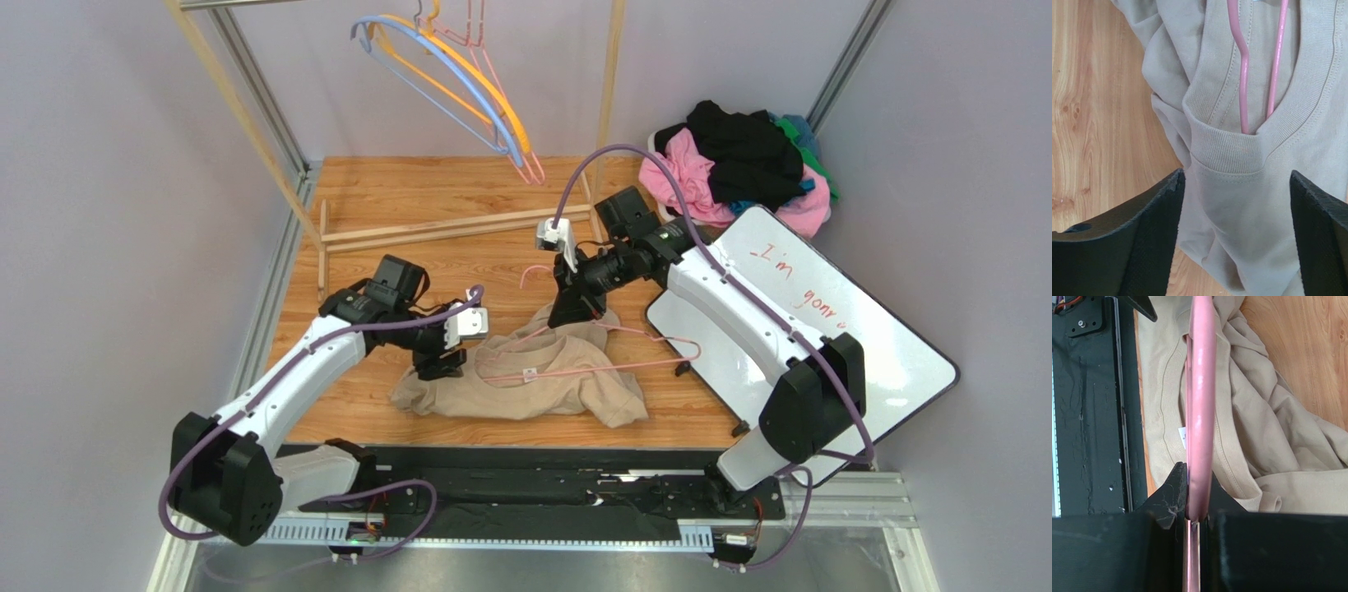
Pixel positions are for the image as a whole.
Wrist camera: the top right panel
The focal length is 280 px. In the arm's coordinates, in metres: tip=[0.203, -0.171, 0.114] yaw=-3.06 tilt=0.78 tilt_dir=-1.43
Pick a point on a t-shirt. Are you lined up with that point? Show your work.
T-shirt: pixel (1321, 114)
Going straight down, the gripper lands at: (1238, 176)
Error right in the image ≈ 0.054 m
Error up in the image ≈ 0.035 m
Image right, in the arm's axes = (cos(yaw), sin(yaw)) = (cos(-3.06), sin(-3.06)) = (-0.997, -0.082)
Image up, in the arm's axes = (-sin(yaw), cos(yaw)) = (0.082, -0.997)
Move = error right × image right + error up × image up = 0.054 × (-0.997, -0.082) + 0.035 × (0.082, -0.997) = (-0.051, -0.039) m
Target = tip + move = (0.203, -0.171) + (-0.051, -0.039) = (0.152, -0.210) m
Distance to move = √((-0.051)² + (-0.039)²) = 0.064 m
Lined up (within 0.02 m)? 0.064 ≥ 0.02, so no
